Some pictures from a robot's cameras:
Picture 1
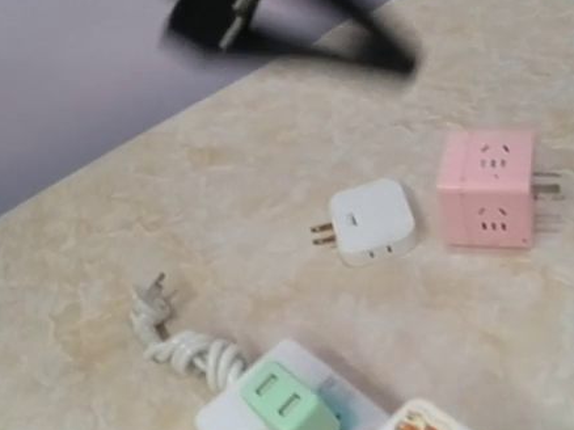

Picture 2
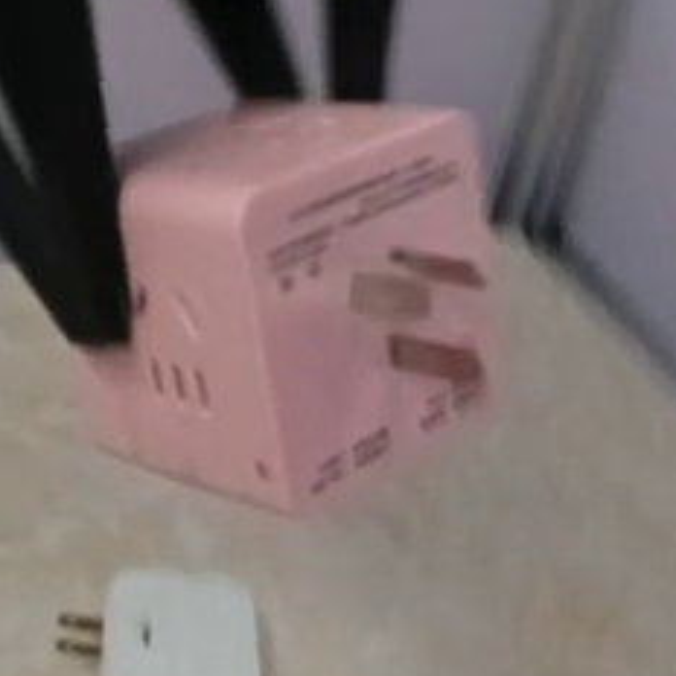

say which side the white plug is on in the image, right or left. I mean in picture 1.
right

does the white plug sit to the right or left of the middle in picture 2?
left

